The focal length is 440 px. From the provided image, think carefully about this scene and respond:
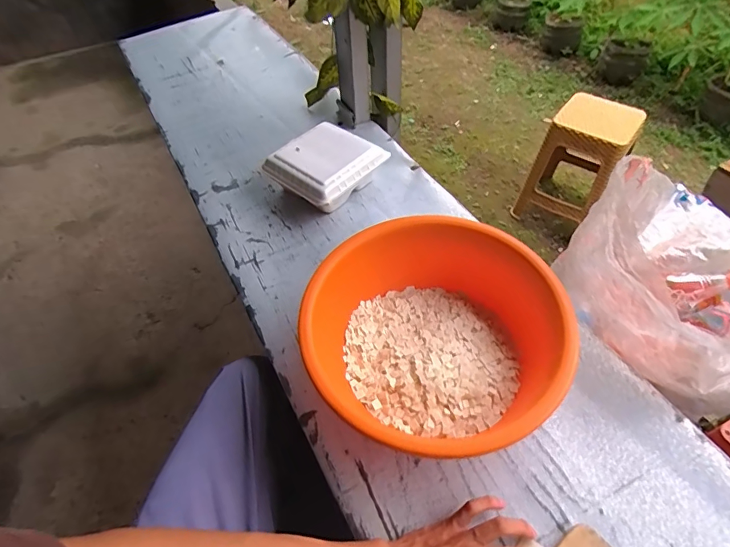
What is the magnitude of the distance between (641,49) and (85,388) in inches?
114.40

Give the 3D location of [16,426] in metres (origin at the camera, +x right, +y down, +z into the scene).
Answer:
(-1.174, 0.517, 1.499)

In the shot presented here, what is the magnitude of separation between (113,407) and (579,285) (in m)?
1.469

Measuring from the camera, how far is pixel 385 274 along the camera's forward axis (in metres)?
0.636

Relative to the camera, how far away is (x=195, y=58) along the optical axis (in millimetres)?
1241

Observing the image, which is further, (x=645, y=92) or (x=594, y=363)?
(x=645, y=92)

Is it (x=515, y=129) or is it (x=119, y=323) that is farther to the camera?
(x=515, y=129)

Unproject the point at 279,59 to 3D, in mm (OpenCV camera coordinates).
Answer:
(-223, -557, 1155)

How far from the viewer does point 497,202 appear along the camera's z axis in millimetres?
1996

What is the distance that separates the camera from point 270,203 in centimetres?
84.4

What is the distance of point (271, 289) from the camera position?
2.335 feet

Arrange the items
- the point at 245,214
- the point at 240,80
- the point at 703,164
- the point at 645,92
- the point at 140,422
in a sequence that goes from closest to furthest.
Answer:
the point at 245,214 < the point at 240,80 < the point at 140,422 < the point at 703,164 < the point at 645,92

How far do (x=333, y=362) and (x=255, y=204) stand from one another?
0.446 m

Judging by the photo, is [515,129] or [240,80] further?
[515,129]

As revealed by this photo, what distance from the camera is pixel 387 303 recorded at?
0.654 metres

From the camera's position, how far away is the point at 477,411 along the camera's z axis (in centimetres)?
52.6

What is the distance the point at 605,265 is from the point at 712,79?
2.303m

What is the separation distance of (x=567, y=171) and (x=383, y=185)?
151.9 cm

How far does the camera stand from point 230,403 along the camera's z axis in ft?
2.068

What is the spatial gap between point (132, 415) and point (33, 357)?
0.535m

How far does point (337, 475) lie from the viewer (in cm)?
52.9

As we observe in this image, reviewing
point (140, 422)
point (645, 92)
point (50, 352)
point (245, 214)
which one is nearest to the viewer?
point (245, 214)

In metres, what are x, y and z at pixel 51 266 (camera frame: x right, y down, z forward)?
(-1.414, -0.032, 2.007)
